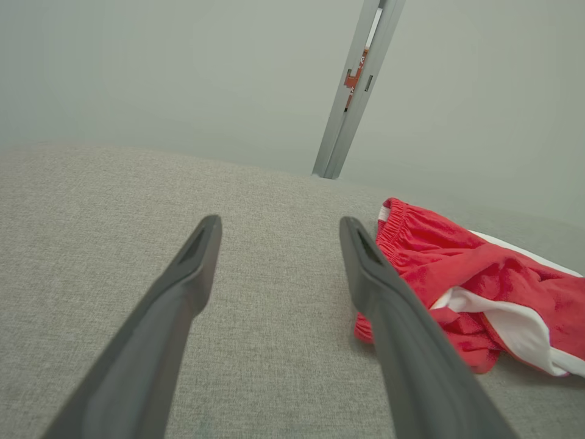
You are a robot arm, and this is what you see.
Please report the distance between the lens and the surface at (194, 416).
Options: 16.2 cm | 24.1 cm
16.2 cm
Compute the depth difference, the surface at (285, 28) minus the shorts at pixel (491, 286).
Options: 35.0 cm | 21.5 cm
35.0 cm
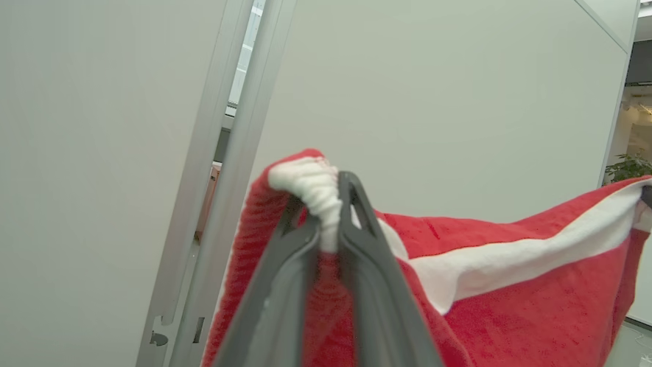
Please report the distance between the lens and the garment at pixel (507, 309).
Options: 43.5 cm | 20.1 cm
20.1 cm
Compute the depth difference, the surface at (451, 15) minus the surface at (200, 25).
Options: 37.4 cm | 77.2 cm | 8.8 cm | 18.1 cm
18.1 cm
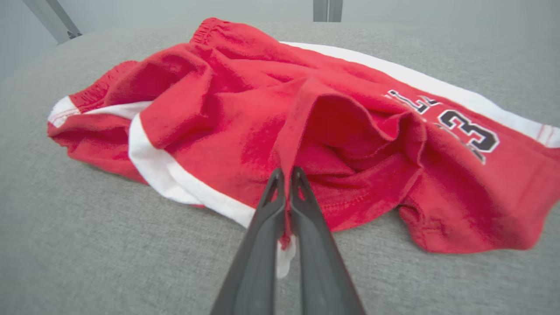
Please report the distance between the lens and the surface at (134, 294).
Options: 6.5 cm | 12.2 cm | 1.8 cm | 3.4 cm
12.2 cm
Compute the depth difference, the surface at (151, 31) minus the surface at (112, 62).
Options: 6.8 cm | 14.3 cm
6.8 cm
